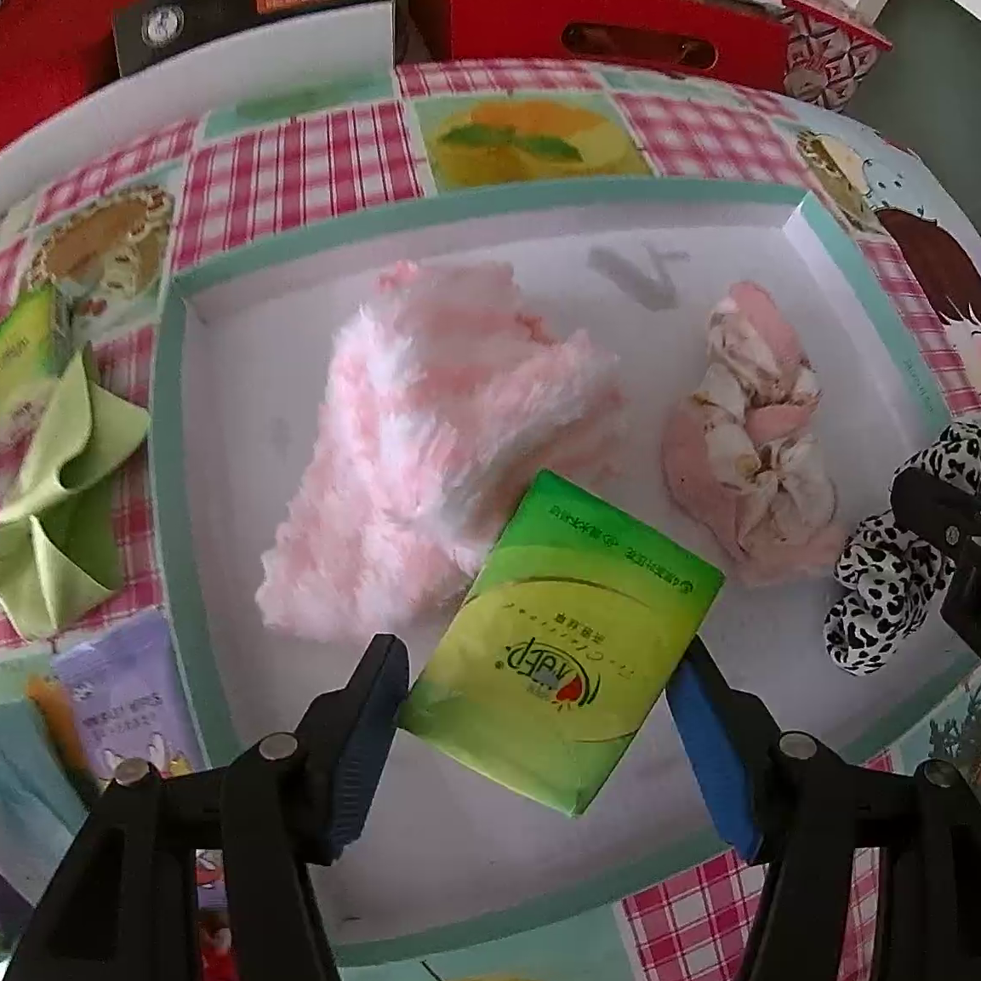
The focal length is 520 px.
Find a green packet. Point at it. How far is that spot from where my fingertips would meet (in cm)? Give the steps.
Where the fingertips would meet: at (532, 648), depth ~ 13.1 cm
Green packet: at (579, 616), depth ~ 10.2 cm
Ahead = object depth - fingertip depth = 10.2 - 13.1 = -2.9 cm
Right of the fingertips ~ 1.0 cm
Down from the fingertips ~ -1.4 cm
Straight-line distance = sqrt(ahead**2 + right**2 + down**2) = sqrt((-2.9)**2 + 1.0**2 + (-1.4)**2) = 3.4 cm
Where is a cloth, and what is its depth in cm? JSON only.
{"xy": [892, 573], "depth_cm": 13.7}
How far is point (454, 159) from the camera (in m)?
0.211
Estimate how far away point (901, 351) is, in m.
0.189
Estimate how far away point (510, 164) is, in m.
0.214
